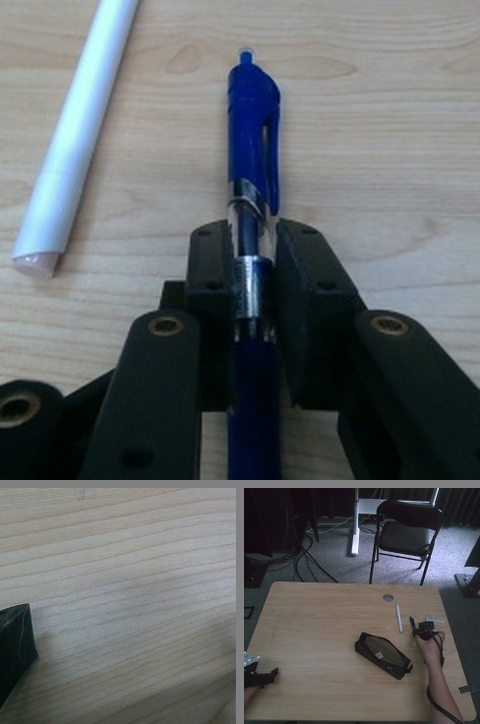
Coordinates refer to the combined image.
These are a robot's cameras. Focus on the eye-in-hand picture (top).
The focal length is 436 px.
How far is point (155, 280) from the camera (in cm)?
11.8
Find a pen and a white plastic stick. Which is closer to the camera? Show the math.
Pen: at (251, 200), depth ≈ 9.9 cm
White plastic stick: at (79, 131), depth ≈ 13.0 cm
Comparison: 9.9 < 13.0
Closer: pen
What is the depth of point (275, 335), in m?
0.09
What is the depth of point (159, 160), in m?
0.14
